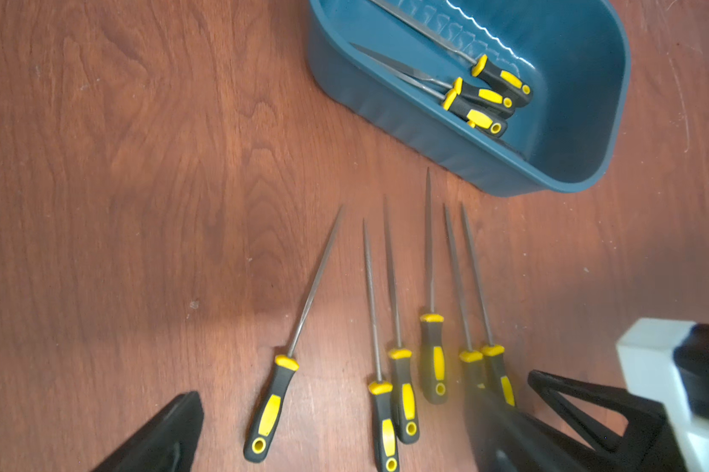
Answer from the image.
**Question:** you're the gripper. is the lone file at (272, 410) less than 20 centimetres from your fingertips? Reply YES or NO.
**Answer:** YES

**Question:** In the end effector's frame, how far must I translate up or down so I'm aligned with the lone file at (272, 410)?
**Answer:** 9.2 centimetres down

